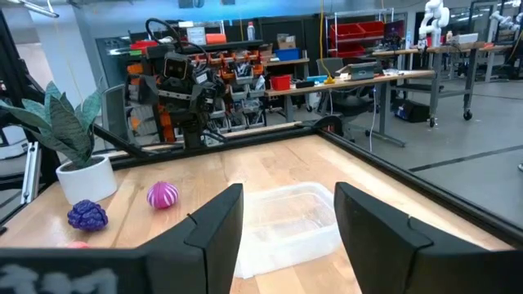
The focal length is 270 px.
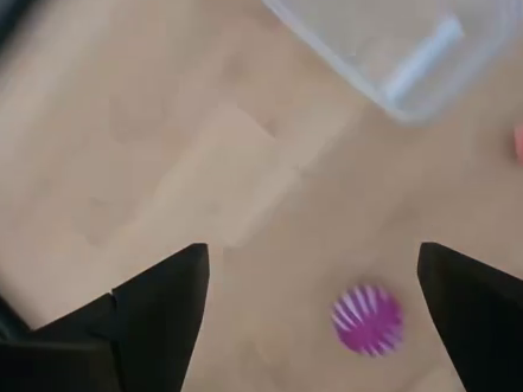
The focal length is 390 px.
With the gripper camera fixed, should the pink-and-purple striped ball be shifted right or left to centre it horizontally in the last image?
left
